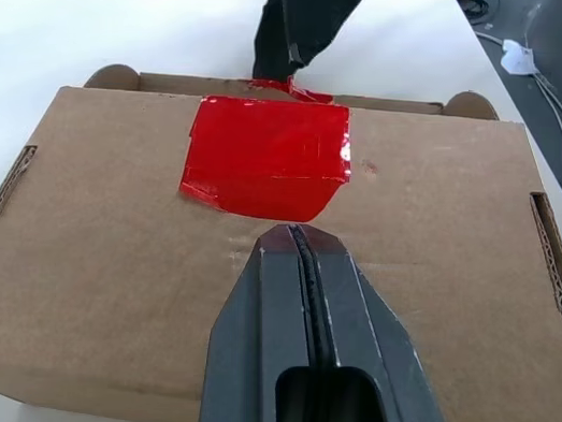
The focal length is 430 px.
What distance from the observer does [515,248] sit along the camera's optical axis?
0.114 metres

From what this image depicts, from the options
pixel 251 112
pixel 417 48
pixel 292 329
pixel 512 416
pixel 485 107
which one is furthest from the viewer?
pixel 417 48

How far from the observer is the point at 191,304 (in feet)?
0.334

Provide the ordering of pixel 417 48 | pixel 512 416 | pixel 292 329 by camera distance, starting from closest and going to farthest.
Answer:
pixel 292 329 < pixel 512 416 < pixel 417 48

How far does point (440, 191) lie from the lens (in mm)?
122

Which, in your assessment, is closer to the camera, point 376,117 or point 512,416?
point 512,416

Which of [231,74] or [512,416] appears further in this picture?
[231,74]

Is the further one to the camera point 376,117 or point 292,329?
point 376,117

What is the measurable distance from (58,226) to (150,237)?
2.8 centimetres

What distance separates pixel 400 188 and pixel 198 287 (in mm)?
62

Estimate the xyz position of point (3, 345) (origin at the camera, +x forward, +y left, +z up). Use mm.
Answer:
(95, 65, -32)

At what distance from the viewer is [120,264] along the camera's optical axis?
0.107 meters

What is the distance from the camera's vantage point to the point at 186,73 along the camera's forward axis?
24.7 centimetres

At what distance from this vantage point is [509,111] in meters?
0.238

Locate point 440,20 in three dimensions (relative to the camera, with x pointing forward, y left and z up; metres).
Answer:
(0.289, -0.107, 0.129)

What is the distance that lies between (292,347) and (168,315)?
51 millimetres

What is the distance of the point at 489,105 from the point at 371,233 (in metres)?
0.116

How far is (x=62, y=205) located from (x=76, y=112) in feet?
0.132

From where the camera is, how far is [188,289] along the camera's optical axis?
0.104 metres

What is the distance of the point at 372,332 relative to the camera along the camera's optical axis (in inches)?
2.46

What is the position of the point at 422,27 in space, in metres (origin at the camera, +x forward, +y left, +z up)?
(0.283, -0.094, 0.122)

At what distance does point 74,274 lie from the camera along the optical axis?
105 millimetres

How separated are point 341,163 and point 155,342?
0.066 meters
